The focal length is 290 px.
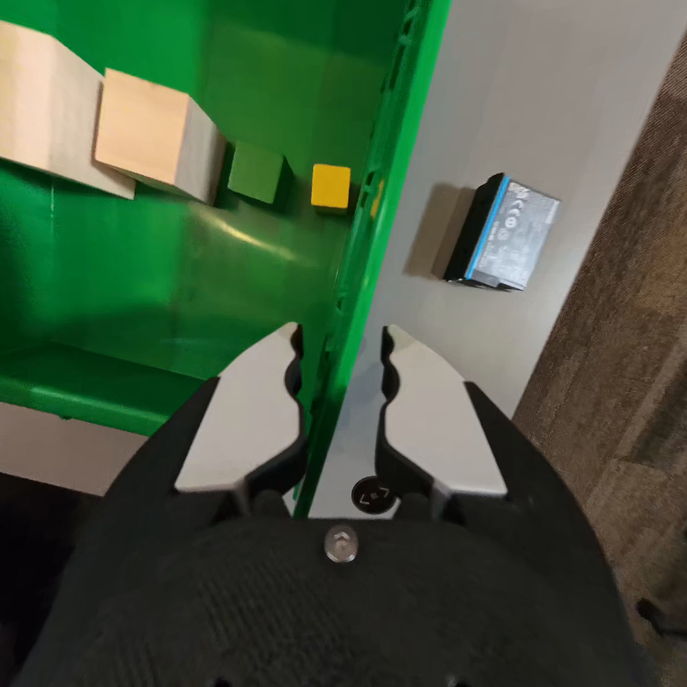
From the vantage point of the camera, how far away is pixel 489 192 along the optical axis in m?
0.157

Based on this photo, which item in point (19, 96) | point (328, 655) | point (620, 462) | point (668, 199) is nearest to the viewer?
point (328, 655)

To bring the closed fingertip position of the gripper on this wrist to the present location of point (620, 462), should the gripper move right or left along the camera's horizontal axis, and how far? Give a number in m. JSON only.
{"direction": "right", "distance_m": 0.950}

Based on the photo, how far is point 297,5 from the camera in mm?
154

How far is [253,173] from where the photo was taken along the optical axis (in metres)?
0.150

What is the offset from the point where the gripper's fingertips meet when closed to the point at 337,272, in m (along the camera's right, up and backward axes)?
(-0.003, 0.038, -0.040)

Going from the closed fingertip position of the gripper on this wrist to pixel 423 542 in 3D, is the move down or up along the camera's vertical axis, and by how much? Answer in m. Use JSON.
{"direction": "down", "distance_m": 0.042}

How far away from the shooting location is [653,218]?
2.662ft

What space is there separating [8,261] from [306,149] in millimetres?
184

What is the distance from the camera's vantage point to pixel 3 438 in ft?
0.727

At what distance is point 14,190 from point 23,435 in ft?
0.585

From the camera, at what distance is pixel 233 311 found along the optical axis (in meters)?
0.194

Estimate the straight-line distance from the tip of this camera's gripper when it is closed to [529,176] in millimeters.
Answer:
147

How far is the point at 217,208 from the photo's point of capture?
0.179 m

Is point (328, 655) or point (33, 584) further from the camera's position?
point (33, 584)

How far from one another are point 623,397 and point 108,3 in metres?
1.343

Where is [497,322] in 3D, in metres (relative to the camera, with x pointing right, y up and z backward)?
(0.103, 0.014, -0.192)

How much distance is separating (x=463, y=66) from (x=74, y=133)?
20.2cm

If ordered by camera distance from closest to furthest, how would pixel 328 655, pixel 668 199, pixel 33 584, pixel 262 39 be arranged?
pixel 328 655 → pixel 262 39 → pixel 33 584 → pixel 668 199

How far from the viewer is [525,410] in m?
0.956

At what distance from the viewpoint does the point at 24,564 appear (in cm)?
31.5

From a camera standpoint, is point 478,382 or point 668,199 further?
point 668,199

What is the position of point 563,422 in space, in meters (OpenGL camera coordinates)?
(0.732, -0.262, -0.961)

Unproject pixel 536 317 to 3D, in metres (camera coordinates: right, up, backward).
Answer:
(0.128, 0.017, -0.191)

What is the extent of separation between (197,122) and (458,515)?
0.616ft

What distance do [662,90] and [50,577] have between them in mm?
1530

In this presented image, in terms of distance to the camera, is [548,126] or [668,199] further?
[668,199]
